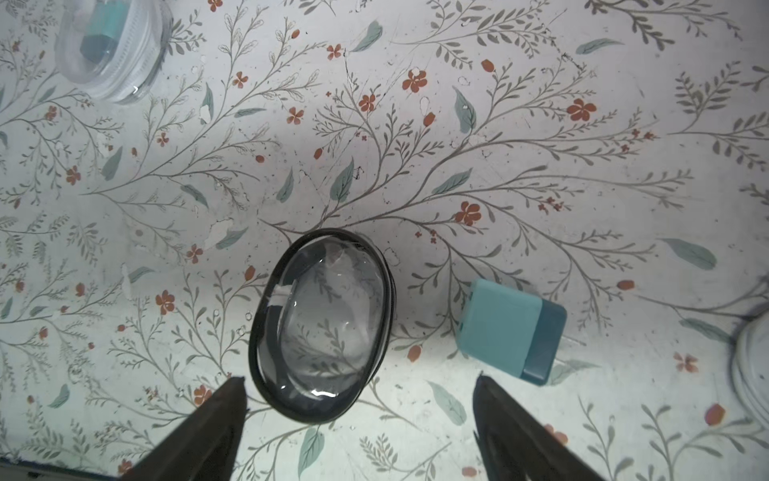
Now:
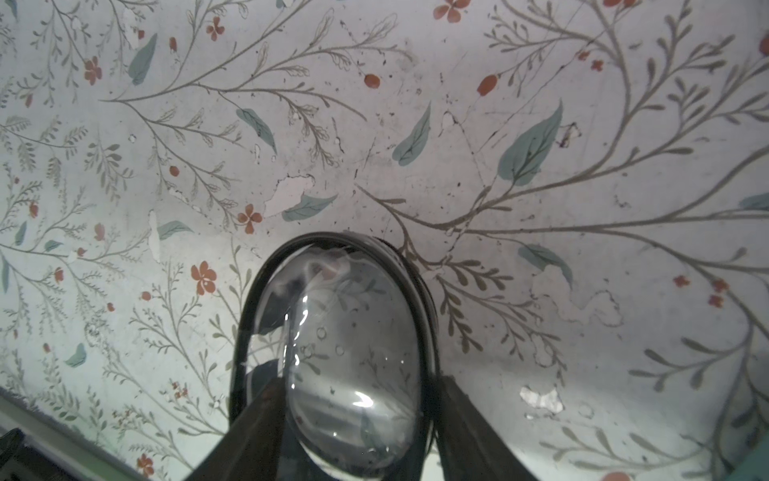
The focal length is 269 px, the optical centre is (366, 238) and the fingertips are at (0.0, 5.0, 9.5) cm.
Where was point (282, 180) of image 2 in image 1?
[214, 224]
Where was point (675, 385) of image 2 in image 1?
[427, 287]
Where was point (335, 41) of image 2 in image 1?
[237, 140]
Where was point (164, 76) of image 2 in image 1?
[129, 172]
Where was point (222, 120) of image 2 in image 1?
[171, 194]
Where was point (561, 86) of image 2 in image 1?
[351, 150]
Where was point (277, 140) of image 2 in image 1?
[208, 200]
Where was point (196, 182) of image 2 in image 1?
[155, 237]
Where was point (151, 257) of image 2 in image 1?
[124, 298]
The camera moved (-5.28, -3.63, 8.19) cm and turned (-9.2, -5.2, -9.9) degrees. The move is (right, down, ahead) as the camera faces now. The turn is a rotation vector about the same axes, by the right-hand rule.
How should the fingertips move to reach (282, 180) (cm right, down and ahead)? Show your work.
Match in image 1: (214, 224)
Lens distortion: small
Corrected for the turn = (214, 224) rotated by (9.2, 5.2, 9.9) degrees = (249, 158)
Disparity in x = 249 - 282 = -33 px
Pixels from centre = 249 - 366 = -117 px
Depth = (focal length × move right - pixels from centre × move ahead) / disparity = (269 × (-5.28) - (-117) × 8.19) / (-33) = (-1420.32 - (-958.23)) / (-33) = -462.09 / (-33) = 14.0 cm
Right of the camera ≈ -4.3 cm
Down from the camera ≈ -2.8 cm
From the fingertips = (right, down, depth) - fingertips = (-4.3, -2.8, 14.0) - (0.0, 5.0, 9.5) = (-4.3, -7.8, 4.5) cm
If I closed now, would that point be between the fingertips? no
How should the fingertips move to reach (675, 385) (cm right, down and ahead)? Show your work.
Match in image 1: (427, 287)
Lens distortion: small
Corrected for the turn = (427, 287) rotated by (9.2, 5.2, 9.9) degrees = (446, 256)
Disparity in x = 446 - 675 = -229 px
Pixels from centre = 446 - 366 = 80 px
Depth = (focal length × move right - pixels from centre × move ahead) / disparity = (269 × (-5.28) - 80 × 8.19) / (-229) = (-1420.32 - 655.2) / (-229) = -2075.52 / (-229) = 9.1 cm
Right of the camera ≈ 10.5 cm
Down from the camera ≈ 4.6 cm
From the fingertips = (right, down, depth) - fingertips = (10.5, 4.6, 9.1) - (0.0, 5.0, 9.5) = (10.5, -0.4, -0.4) cm
If I closed now, would that point be between the fingertips? no
